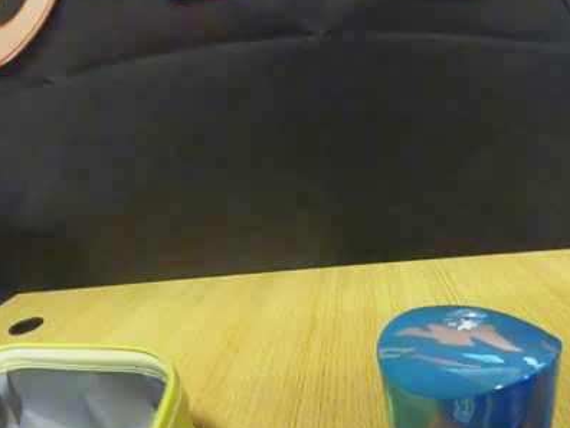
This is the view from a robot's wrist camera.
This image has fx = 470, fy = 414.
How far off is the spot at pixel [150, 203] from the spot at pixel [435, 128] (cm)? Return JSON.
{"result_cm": 39.2}
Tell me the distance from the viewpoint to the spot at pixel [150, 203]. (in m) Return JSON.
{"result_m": 0.628}
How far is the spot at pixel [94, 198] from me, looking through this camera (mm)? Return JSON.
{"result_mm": 635}
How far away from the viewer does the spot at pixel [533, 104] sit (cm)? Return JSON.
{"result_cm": 51.6}
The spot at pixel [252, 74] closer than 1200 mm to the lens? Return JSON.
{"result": true}
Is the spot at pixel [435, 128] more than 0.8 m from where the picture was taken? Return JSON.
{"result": false}
